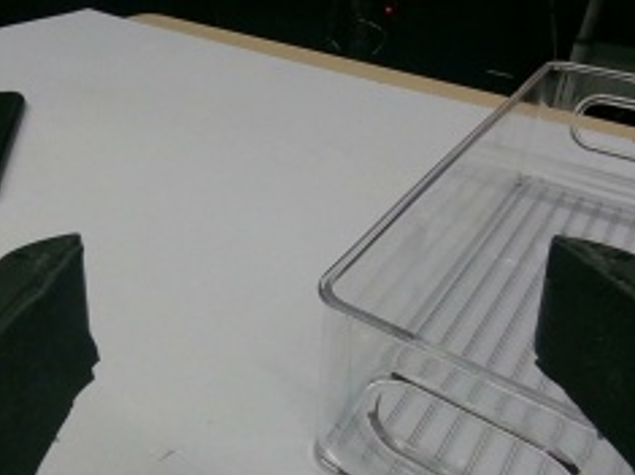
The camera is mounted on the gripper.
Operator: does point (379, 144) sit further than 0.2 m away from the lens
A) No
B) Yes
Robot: B) Yes
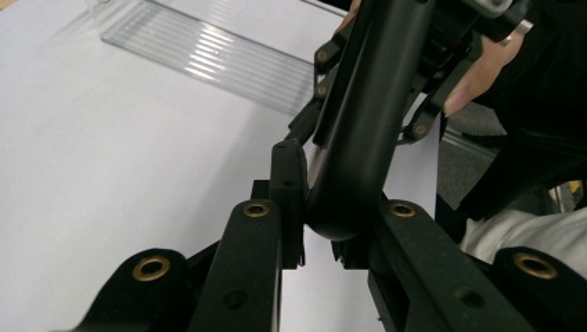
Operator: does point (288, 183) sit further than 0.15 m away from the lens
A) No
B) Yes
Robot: A) No
